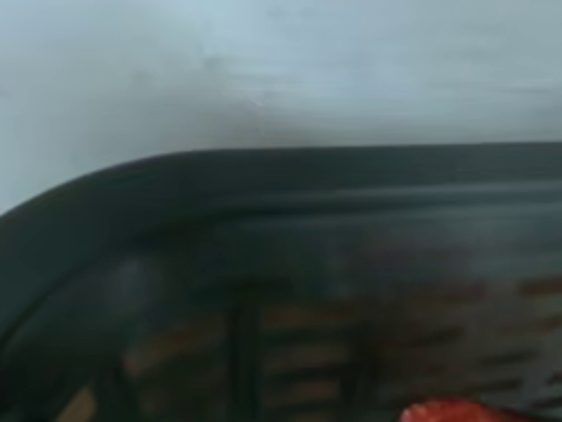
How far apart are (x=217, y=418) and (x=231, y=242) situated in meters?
0.084

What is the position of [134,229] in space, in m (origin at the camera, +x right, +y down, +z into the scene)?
(-0.028, 0.004, 0.153)

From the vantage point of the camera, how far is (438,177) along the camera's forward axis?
0.559 ft

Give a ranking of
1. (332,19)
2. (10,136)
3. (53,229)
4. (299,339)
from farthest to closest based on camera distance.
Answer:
(10,136)
(332,19)
(299,339)
(53,229)

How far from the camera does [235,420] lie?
0.230 metres

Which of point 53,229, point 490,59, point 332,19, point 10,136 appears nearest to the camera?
point 53,229

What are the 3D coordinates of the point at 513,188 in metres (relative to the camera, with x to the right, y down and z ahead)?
(0.057, -0.005, 0.173)

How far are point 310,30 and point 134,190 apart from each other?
0.218 metres

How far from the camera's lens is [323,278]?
0.179 m

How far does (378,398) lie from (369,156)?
3.90 inches

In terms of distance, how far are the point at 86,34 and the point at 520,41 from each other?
0.696ft

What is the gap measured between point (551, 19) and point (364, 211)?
0.811ft

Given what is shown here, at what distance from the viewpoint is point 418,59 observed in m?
0.372

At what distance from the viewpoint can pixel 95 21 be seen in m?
0.348

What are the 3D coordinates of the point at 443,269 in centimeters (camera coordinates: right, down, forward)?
(4.2, 1.5, 18.6)

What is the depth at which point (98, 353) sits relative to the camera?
6.27 inches

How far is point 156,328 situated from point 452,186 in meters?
0.074

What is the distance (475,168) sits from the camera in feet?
0.571

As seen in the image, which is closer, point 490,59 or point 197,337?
point 197,337

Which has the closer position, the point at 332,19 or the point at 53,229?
the point at 53,229

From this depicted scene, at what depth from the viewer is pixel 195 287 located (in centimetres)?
16.7

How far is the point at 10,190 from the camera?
0.444m

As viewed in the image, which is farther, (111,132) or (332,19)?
(111,132)
